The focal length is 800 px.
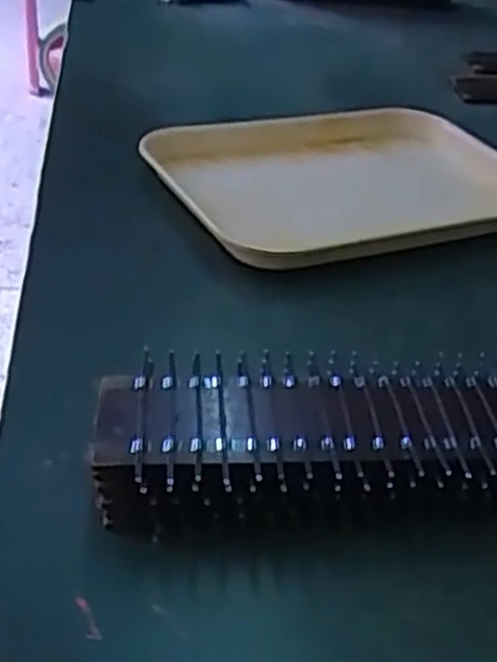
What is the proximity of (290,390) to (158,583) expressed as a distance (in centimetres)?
11.4

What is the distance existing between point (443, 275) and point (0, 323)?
1.422 metres

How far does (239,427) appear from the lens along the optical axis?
1.235 feet

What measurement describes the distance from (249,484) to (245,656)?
0.075m

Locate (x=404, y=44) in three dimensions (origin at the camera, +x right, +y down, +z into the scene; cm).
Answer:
(19.8, -35.2, 105.3)

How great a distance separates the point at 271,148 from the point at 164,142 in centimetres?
10.0

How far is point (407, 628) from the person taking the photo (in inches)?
12.79

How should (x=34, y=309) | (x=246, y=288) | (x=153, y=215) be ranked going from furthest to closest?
(x=153, y=215), (x=246, y=288), (x=34, y=309)

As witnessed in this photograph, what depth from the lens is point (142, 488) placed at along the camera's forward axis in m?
0.348

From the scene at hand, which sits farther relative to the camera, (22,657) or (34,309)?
(34,309)

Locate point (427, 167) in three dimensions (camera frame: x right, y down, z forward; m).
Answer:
(0.161, -0.144, 0.732)

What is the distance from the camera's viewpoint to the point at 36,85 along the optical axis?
2806 mm

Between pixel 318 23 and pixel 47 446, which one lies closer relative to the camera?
pixel 47 446

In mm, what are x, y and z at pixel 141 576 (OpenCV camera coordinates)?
(-47, 108, 349)

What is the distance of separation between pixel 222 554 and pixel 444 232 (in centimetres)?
34.9

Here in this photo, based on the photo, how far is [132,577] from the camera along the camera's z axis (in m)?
0.348

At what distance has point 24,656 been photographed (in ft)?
1.032

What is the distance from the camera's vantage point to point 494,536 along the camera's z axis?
36.9 cm

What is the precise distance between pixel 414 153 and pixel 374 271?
0.714ft

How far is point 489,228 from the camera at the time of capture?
24.70 inches

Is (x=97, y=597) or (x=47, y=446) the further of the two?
(x=47, y=446)

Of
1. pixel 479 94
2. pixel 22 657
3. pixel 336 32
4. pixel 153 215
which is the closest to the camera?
pixel 22 657

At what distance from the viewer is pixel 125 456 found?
0.359m
